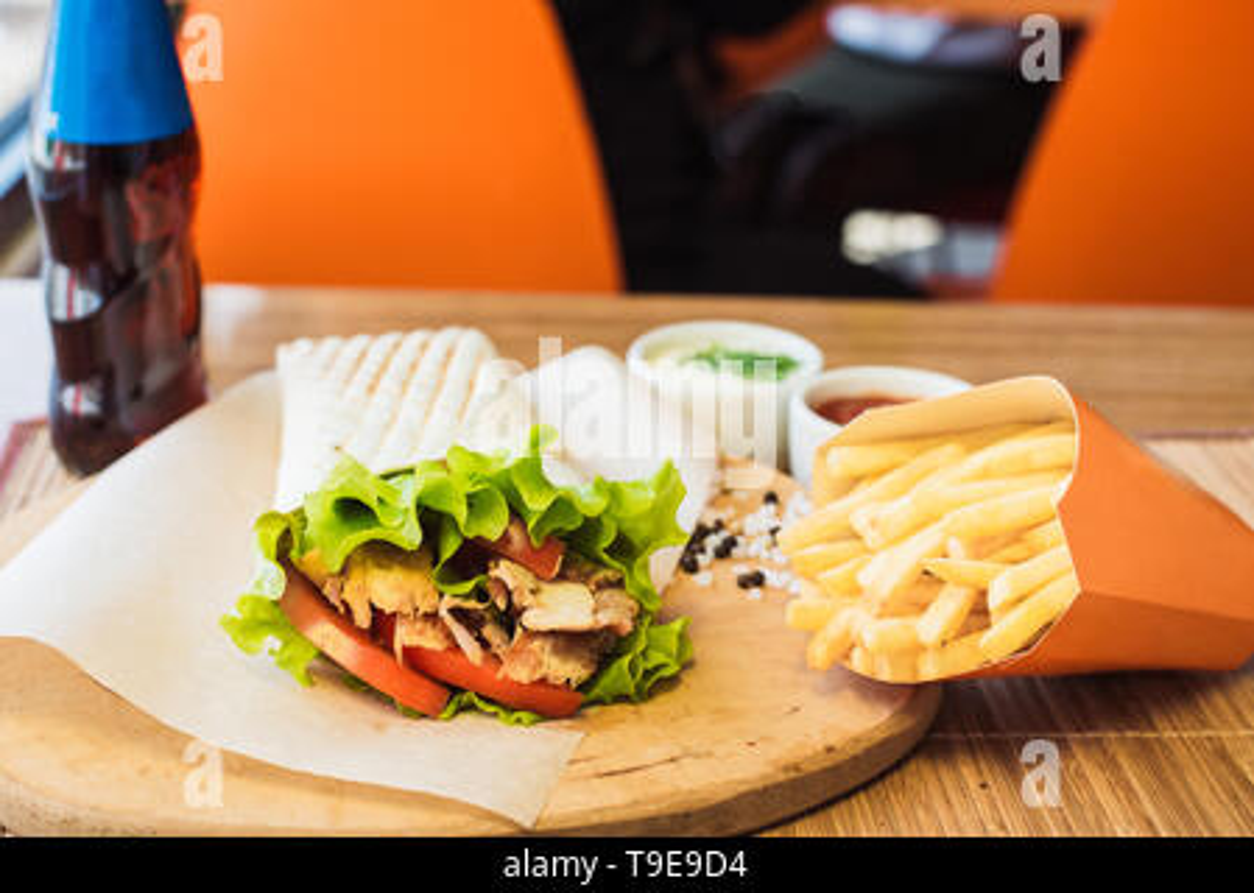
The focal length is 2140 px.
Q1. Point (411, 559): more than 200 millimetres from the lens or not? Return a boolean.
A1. true

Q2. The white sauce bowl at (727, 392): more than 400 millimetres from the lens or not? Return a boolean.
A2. true

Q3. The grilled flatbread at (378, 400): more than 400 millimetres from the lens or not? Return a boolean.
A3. true

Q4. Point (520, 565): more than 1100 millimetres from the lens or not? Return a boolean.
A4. false

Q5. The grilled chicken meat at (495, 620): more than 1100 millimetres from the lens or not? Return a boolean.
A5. false

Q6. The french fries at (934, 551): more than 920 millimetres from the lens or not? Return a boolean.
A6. false

